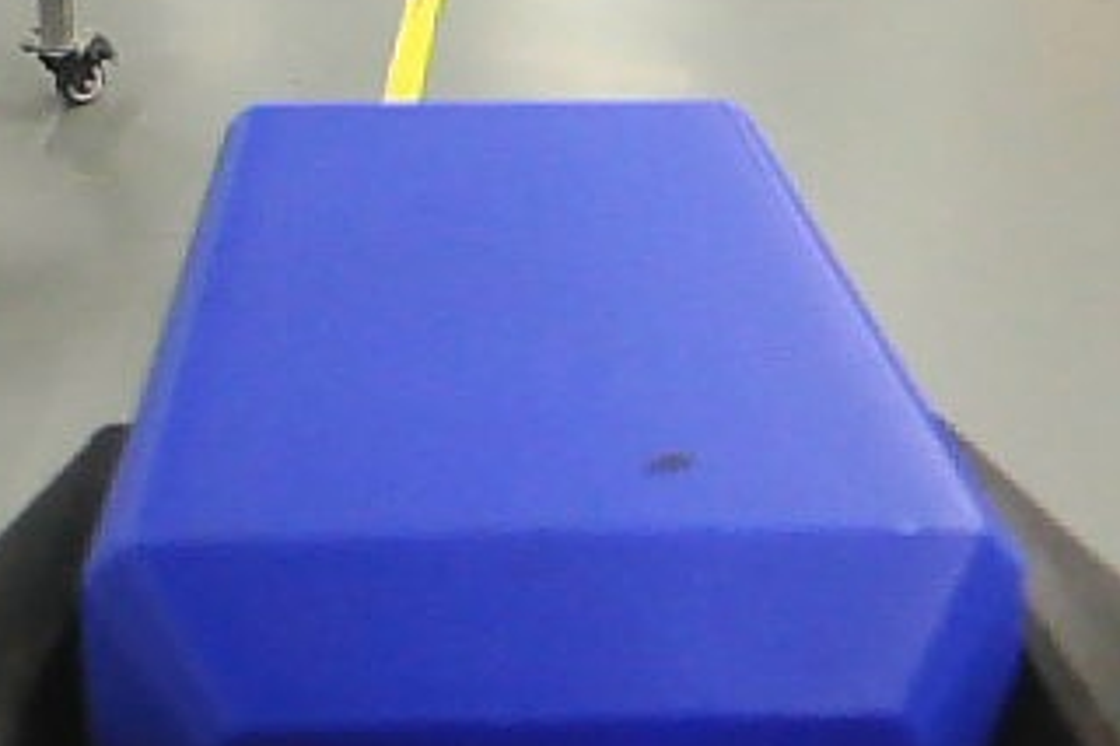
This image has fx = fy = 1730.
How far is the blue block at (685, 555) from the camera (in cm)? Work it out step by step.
Actual size ≈ 4.6 cm
Endpoints: (92, 559), (1012, 553)
Size in the image = √((1012 − 92)² + (559 − 553)²) = 920 px
Distance from the camera = focal length × actual size / size in the image = 1730 × 4.6 / 920 = 8.6 cm
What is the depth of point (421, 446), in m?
0.097
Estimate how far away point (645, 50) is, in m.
2.807
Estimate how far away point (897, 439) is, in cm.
9.6
